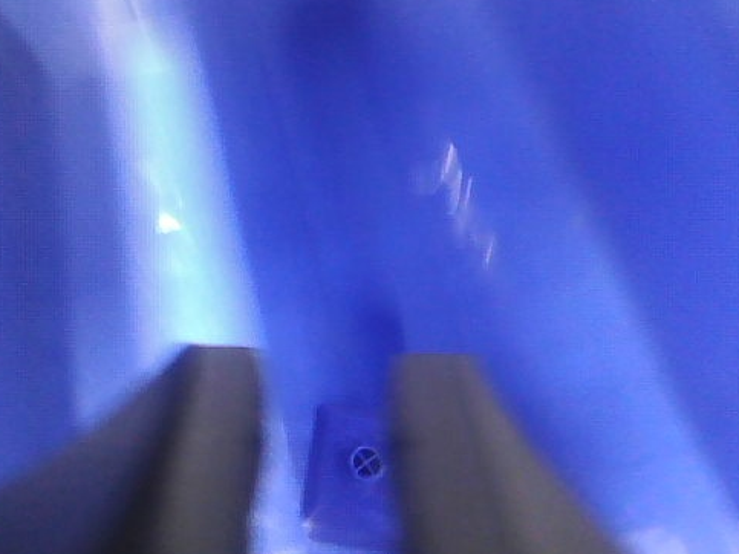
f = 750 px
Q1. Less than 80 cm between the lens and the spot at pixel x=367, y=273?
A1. yes

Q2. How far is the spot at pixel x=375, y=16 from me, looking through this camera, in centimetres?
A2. roughly 48.2 cm

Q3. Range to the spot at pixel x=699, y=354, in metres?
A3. roughly 0.358 m

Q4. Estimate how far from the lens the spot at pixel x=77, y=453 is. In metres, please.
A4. roughly 0.080 m

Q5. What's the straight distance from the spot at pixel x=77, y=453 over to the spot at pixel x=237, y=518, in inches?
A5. roughly 0.7 in

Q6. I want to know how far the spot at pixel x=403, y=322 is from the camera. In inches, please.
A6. roughly 15.7 in

